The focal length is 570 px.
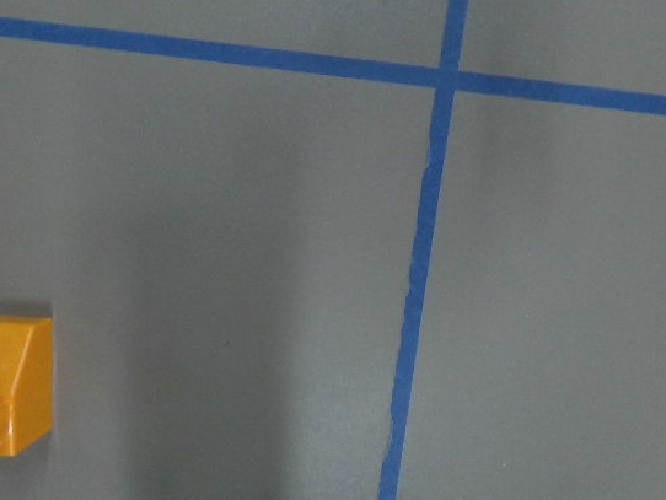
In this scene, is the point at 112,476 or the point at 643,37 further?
the point at 112,476

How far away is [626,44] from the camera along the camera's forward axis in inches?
11.51

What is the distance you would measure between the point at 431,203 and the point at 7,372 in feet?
0.77

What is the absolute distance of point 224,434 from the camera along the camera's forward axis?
31.4cm

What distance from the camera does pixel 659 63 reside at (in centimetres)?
29.3

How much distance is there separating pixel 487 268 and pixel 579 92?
102mm

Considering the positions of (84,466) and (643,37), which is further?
(84,466)

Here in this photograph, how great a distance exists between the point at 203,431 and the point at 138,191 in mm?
137

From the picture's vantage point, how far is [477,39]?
0.29 m

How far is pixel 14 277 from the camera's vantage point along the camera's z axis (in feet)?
1.02

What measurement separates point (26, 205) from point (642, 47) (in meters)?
0.33

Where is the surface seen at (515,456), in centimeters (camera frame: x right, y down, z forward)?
(10.0, 11.3, 31.1)

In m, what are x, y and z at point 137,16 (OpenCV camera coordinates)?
(-0.102, -0.122, 0.298)

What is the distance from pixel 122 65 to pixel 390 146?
147 mm

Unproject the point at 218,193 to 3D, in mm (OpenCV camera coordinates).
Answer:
(-61, -30, 304)

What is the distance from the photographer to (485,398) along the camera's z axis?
0.31 meters

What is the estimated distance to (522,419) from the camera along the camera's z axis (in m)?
0.31

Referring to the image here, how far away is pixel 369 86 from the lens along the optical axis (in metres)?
0.30

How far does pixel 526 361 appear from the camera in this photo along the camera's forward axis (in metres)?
0.31

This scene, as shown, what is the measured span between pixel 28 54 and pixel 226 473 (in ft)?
0.82
